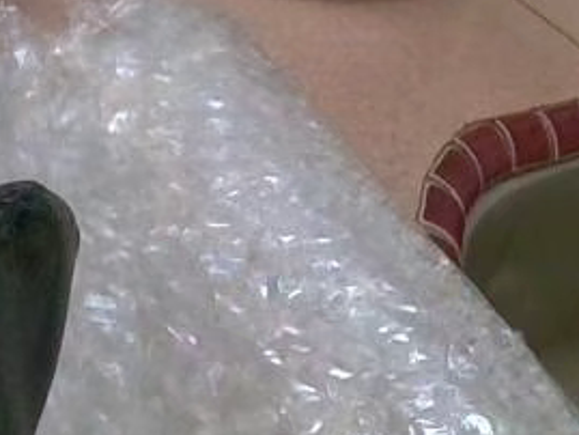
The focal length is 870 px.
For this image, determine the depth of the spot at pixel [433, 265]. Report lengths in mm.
165
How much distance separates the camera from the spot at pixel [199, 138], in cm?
18.5
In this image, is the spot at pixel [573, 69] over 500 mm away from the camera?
no
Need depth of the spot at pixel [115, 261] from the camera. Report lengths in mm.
164
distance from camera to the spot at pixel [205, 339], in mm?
153
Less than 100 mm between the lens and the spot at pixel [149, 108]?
no
